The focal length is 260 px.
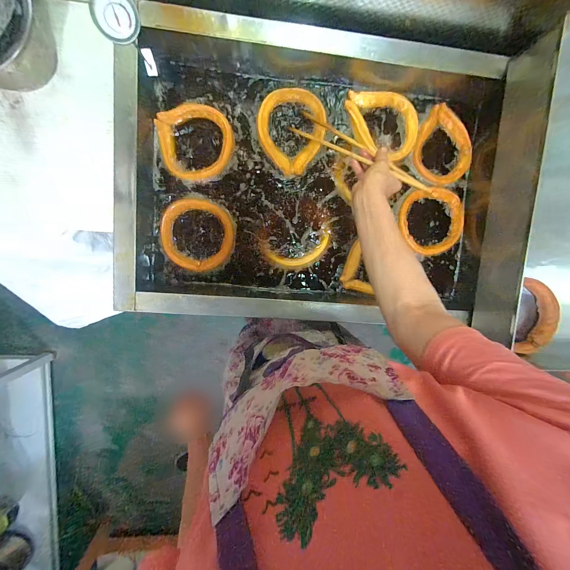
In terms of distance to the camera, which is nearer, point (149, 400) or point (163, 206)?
point (163, 206)

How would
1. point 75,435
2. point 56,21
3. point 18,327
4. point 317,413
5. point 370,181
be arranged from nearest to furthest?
1. point 317,413
2. point 370,181
3. point 56,21
4. point 18,327
5. point 75,435

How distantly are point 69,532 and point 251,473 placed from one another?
2250 mm

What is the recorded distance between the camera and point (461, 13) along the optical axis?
465 mm

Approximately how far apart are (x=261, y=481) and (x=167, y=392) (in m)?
1.44

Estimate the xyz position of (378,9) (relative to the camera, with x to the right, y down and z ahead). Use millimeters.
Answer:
(175, -515, 466)

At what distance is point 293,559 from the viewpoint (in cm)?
16.8

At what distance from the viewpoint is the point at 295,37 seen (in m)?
0.53

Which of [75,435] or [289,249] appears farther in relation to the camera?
[75,435]

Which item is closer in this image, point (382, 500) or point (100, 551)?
point (382, 500)

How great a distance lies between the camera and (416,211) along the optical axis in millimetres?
626

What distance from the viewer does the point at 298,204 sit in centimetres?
60.3

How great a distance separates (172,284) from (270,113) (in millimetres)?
453

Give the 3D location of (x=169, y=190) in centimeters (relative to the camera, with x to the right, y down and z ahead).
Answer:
(-26.3, -21.8, 58.5)

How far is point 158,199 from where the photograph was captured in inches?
22.93

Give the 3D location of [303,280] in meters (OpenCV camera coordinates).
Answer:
(0.045, -0.012, 0.631)

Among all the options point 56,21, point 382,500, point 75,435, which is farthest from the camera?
point 75,435

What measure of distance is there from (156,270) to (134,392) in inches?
45.09

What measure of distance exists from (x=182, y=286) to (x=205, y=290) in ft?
0.18

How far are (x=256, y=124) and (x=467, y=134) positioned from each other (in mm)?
501

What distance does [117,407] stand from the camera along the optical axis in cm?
148.8

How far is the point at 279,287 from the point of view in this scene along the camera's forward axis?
2.062 feet

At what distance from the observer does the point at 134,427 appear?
1456mm
